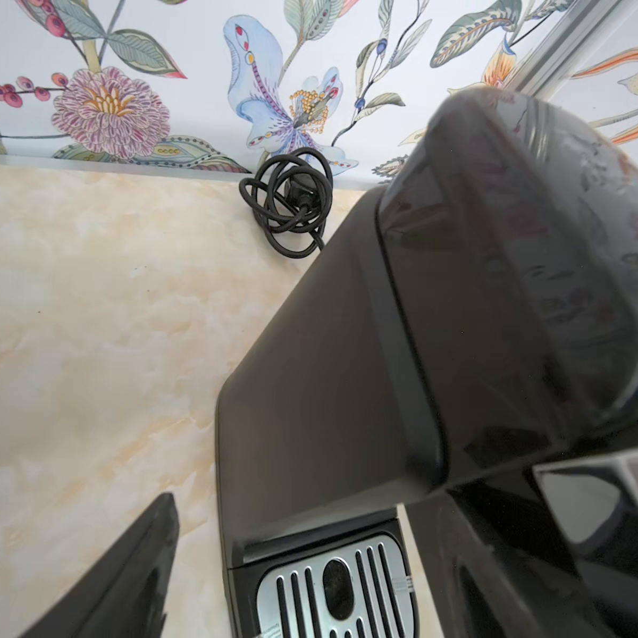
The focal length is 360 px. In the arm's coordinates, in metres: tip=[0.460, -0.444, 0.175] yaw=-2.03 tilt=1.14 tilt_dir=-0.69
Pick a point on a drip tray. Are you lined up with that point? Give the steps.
Drip tray: pixel (342, 592)
Spot straight below the gripper: (192, 551)
Gap right in the picture ≈ 0.088 m
Gap up in the picture ≈ -0.019 m
Picture right, in the arm's axes = (cos(yaw), sin(yaw)) = (cos(-2.03), sin(-2.03)) = (-0.443, -0.896)
Picture up, in the arm's axes = (-sin(yaw), cos(yaw)) = (0.896, -0.443)
Move = gap right · picture right + gap up · picture up = 0.088 · (-0.443, -0.896) + (-0.019) · (0.896, -0.443) = (-0.056, -0.070) m
New position = tip + move = (0.460, -0.444) + (-0.056, -0.070) = (0.404, -0.514) m
Length of the move = √((-0.056)² + (-0.070)²) = 0.090 m
Lined up (within 0.02 m)? 0.090 ≥ 0.02, so no
